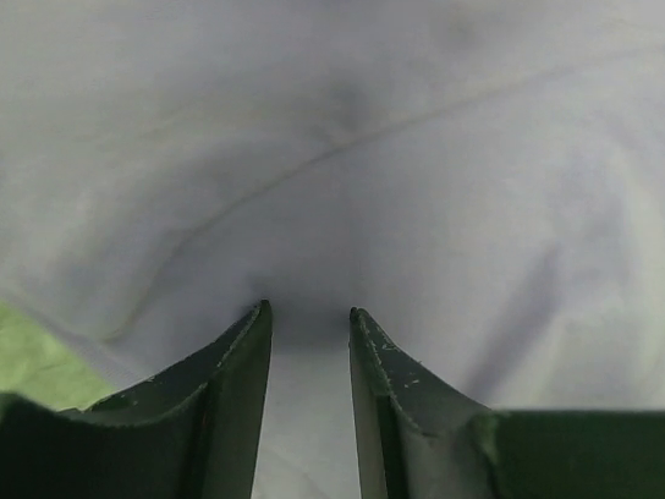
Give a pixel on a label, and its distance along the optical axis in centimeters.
I can't answer that: there isn't a label in the photo.
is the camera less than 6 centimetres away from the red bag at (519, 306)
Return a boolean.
No red bag in view, so I can't say.
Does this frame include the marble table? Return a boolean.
false
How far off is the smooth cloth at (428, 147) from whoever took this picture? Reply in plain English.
Approximately 14.6 centimetres.
